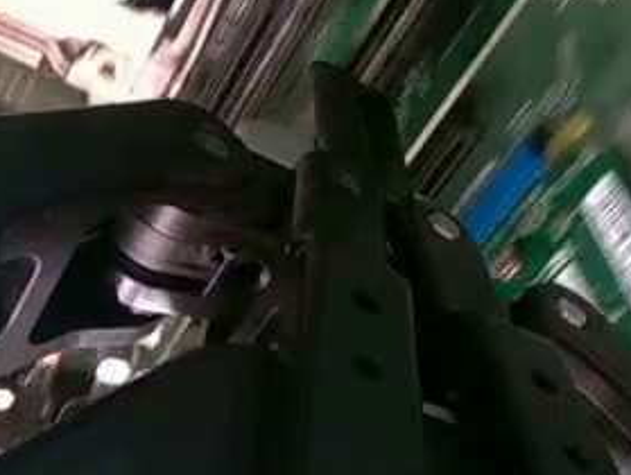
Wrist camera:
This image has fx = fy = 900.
What's the camera depth reading for pixel (394, 26)? (Unit: meters) Round it. Reply in plain English.
That's 0.18 m.
Kindly provide the distance between pixel (204, 383) and pixel (308, 188). (Unit: meters) Round it. Reply in plain English.
Somewhere around 0.04 m.
Depth to pixel (301, 270), please. (Unit: meters) Round it. Reply in plain English.
Somewhere near 0.10 m.
Which object, pixel (604, 53) or pixel (519, 315), has more distance to the camera? Reply in plain English.
Pixel (604, 53) is the farther one.
checking depth order, pixel (204, 383) or pixel (308, 188) nearer the camera? Reply in plain English.
Pixel (204, 383), I think.
What's the distance to pixel (435, 435) from the camera position? (Unit: meters) Round it. Reply in plain English.
About 0.09 m from the camera.
